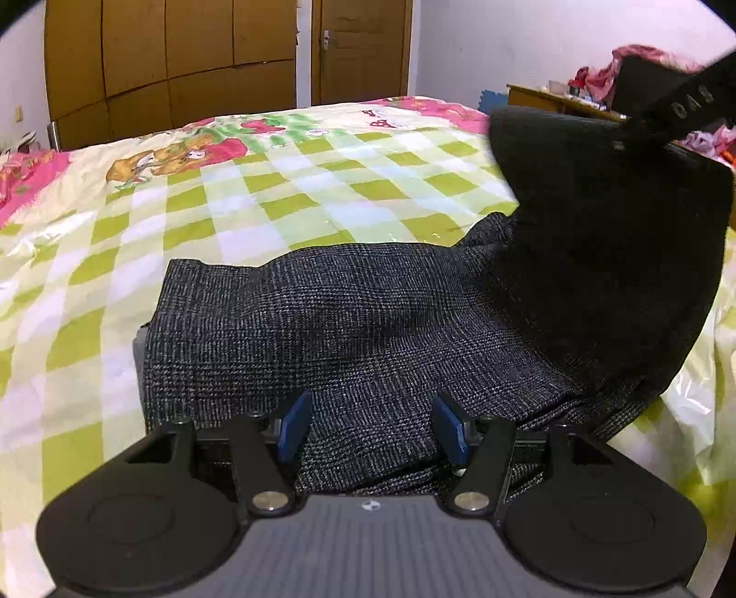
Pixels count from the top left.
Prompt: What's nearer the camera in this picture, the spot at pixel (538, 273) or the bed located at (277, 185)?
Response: The spot at pixel (538, 273).

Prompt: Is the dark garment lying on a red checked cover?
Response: No, the checked cover under the garment is green and white.

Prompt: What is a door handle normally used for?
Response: Opening and closing a door

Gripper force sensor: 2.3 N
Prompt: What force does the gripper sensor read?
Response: The gripper force sensor reads 2.3 N.

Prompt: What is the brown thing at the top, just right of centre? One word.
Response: Door

